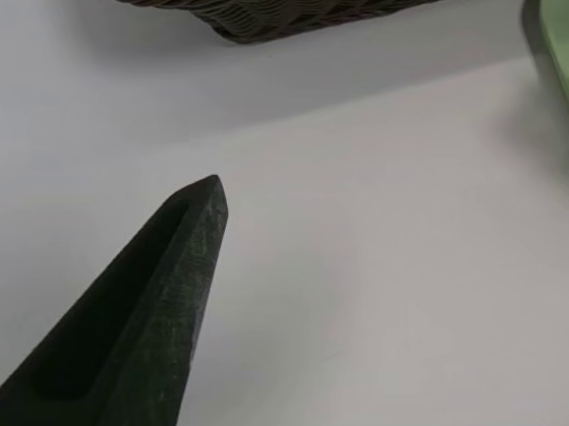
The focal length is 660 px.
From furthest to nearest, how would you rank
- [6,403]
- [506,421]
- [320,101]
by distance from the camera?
[320,101] > [506,421] > [6,403]

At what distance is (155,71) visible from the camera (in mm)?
388

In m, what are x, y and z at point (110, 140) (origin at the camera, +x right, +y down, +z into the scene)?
(-0.091, -0.039, 0.380)

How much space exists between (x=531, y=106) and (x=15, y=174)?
0.279 m

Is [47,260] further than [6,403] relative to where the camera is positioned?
Yes

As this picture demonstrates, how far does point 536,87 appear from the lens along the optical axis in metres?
0.334

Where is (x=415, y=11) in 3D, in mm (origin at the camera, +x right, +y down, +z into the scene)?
(75, -114, 365)

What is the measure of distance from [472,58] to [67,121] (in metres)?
0.225

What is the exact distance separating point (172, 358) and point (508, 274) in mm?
241

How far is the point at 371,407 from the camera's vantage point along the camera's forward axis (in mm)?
302

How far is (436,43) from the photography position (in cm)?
35.6

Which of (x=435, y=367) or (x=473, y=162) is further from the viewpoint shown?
(x=473, y=162)

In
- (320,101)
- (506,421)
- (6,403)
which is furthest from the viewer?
(320,101)

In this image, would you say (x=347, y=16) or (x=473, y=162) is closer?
(x=473, y=162)

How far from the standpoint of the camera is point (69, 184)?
0.376 meters

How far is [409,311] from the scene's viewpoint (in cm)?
31.2

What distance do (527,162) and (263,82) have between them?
0.493 feet

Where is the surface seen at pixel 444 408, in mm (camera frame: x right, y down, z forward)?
(74, 90, 294)

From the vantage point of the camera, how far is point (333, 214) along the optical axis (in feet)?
1.107

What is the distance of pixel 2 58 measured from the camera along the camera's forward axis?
413 millimetres

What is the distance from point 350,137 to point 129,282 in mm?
261

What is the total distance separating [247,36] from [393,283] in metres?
0.156

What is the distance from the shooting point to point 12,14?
42.3 cm
